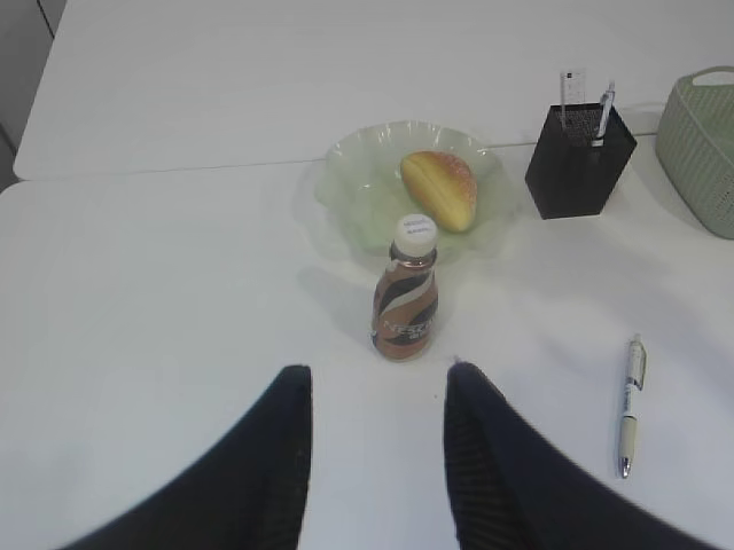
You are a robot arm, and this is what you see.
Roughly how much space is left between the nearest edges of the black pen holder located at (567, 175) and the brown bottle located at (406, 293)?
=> 23 cm
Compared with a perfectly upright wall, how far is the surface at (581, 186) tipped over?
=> 0°
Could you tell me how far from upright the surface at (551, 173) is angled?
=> 0°
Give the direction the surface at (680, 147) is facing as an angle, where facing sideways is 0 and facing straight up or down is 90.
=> 5°
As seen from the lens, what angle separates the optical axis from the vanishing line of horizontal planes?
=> 53°
